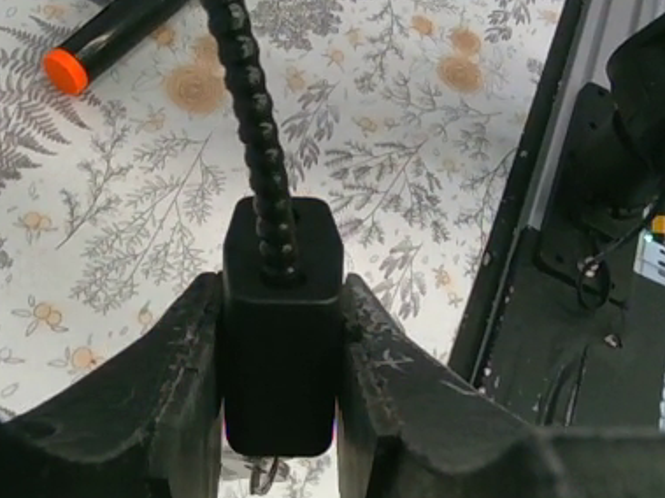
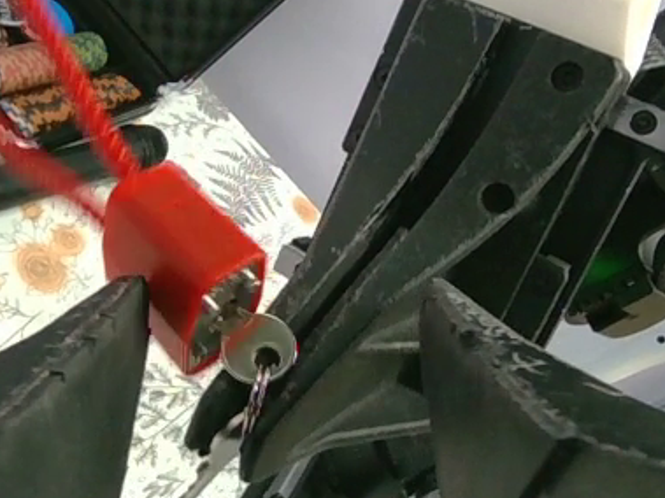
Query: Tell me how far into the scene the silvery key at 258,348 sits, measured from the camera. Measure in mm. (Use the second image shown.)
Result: 146mm
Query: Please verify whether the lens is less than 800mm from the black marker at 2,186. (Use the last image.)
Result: Yes
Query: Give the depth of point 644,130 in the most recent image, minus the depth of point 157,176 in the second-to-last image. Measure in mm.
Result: -302mm
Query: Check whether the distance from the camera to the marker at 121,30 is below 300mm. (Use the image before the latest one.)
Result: No
